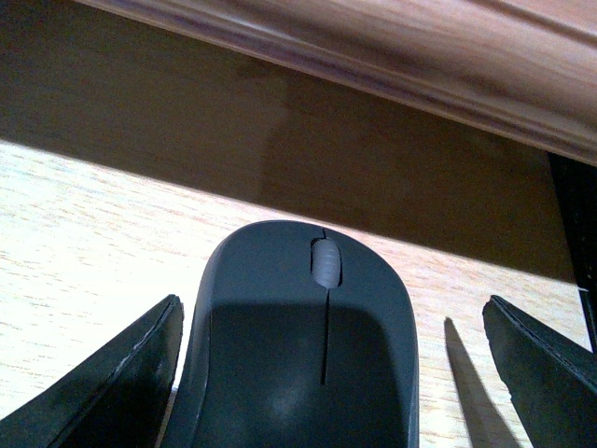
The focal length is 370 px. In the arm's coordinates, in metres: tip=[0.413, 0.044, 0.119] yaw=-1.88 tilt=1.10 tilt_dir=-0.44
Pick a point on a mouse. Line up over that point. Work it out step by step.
Mouse: at (298, 355)
Spot straight below the gripper: (327, 312)
Gap right in the picture ~ -0.010 m
Gap up in the picture ~ -0.014 m
Picture right, in the arm's axes = (cos(yaw), sin(yaw)) = (cos(-1.88), sin(-1.88)) = (-0.304, -0.953)
Picture up, in the arm's axes = (-sin(yaw), cos(yaw)) = (0.953, -0.304)
Move = gap right * picture right + gap up * picture up = -0.010 * (-0.304, -0.953) + (-0.014) * (0.953, -0.304) = (-0.010, 0.014) m
New position = tip + move = (0.413, 0.044) + (-0.010, 0.014) = (0.403, 0.058) m
Length of the move = sqrt((-0.010)**2 + 0.014**2) = 0.017 m
Lined up already (within 0.02 m)? 0.017 < 0.02, so yes
